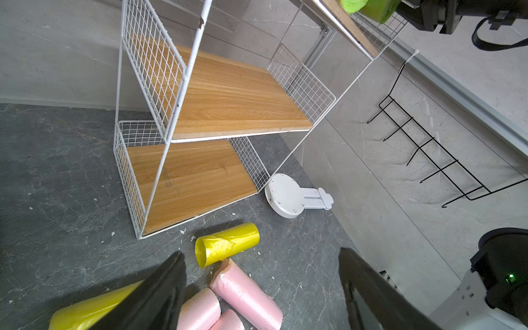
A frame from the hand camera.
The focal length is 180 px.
Q: If I crop a thin strip at a time from the left side, which of the glossy yellow roll at pixel (77,316) or the pale pink roll at pixel (231,284) stays in the picture longer?
A: the pale pink roll
Q: Suppose the pale pink roll at pixel (231,284) and the glossy yellow roll at pixel (77,316) switched positions. On which side of the glossy yellow roll at pixel (77,316) would the pale pink roll at pixel (231,284) then be, left or right?
A: left
Q: If this scene were split into depth-ordered layers for compositing, would the layer for the pale pink roll at pixel (231,284) sit below the layer for the glossy yellow roll at pixel (77,316)?
A: yes
Q: Pulled directly away from the camera, would the pale pink roll at pixel (231,284) lead the way ahead of the glossy yellow roll at pixel (77,316)?
A: yes
